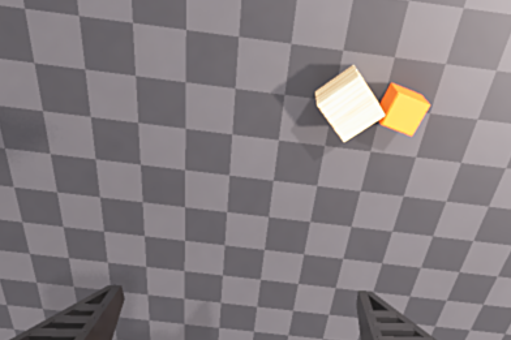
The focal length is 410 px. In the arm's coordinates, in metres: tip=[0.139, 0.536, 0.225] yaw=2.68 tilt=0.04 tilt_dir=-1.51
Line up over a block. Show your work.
Block: pixel (403, 110)
Going straight down, the gripper lands at: (267, 120)
Gap right in the picture ≈ 0.067 m
Gap up in the picture ≈ 0.014 m
Picture right, in the arm's axes = (cos(yaw), sin(yaw)) = (cos(2.68), sin(2.68)) = (-0.895, 0.445)
Picture up, in the arm's axes = (-sin(yaw), cos(yaw)) = (-0.445, -0.895)
Move = gap right × picture right + gap up × picture up = 0.067 × (-0.895, 0.445) + 0.014 × (-0.445, -0.895) = (-0.066, 0.017) m
Target = tip + move = (0.139, 0.536) + (-0.066, 0.017) = (0.073, 0.553) m
Distance to move = √((-0.066)² + 0.017²) = 0.068 m
Lined up before moving (within 0.02 m)? 0.068 ≥ 0.02, so no
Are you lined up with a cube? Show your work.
Cube: pixel (348, 103)
Going straight down, the gripper lands at: (267, 120)
Gap right in the picture ≈ 0.039 m
Gap up in the picture ≈ 0.018 m
Picture right, in the arm's axes = (cos(yaw), sin(yaw)) = (cos(2.68), sin(2.68)) = (-0.895, 0.445)
Picture up, in the arm's axes = (-sin(yaw), cos(yaw)) = (-0.445, -0.895)
Move = gap right × picture right + gap up × picture up = 0.039 × (-0.895, 0.445) + 0.018 × (-0.445, -0.895) = (-0.043, 0.001) m
Target = tip + move = (0.139, 0.536) + (-0.043, 0.001) = (0.096, 0.537) m
Distance to move = √((-0.043)² + 0.001²) = 0.043 m
Lined up (within 0.02 m)? 0.043 ≥ 0.02, so no
